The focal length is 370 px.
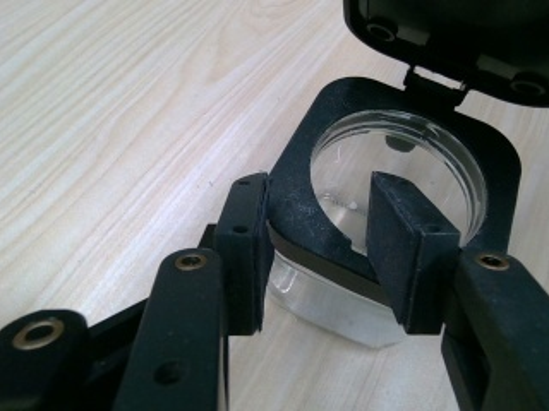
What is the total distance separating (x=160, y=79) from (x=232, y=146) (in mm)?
73

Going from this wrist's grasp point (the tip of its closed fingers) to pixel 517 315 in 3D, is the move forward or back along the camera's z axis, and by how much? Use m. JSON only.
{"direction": "back", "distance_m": 0.054}

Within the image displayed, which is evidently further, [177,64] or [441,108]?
[177,64]

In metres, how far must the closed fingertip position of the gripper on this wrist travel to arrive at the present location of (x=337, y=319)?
0.08

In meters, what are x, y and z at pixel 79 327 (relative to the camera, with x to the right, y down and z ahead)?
(-0.031, 0.020, 0.061)

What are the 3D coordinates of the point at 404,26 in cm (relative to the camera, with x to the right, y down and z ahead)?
(4.3, -6.0, 12.2)

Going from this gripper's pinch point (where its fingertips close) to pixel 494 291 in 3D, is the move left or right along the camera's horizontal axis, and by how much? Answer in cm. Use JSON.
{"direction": "right", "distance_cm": 2.3}

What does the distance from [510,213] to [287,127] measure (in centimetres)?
14.8

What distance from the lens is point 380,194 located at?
99 mm

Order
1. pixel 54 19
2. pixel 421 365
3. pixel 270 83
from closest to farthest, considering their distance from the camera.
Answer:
1. pixel 421 365
2. pixel 270 83
3. pixel 54 19

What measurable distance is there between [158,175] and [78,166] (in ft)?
0.15

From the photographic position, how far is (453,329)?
0.07 m

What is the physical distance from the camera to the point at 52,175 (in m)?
0.21

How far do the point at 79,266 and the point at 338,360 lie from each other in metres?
0.13

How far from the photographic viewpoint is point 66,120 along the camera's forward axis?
227 millimetres

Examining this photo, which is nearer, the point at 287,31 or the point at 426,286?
the point at 426,286

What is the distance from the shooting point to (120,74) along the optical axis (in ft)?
0.81

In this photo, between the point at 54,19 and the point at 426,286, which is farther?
the point at 54,19

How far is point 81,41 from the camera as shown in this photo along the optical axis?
26.1cm

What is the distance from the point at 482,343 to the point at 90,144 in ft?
0.72

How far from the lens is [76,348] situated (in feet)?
0.19

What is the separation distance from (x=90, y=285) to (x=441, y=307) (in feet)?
0.52

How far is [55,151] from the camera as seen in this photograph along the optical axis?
21.6 cm

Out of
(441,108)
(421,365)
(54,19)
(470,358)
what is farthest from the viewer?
(54,19)

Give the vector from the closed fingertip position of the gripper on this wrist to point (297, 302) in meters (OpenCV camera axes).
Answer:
(-0.005, 0.044, 0.067)

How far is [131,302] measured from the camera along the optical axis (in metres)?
0.18

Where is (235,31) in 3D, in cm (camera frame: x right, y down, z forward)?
(-2.8, -12.7, 27.3)
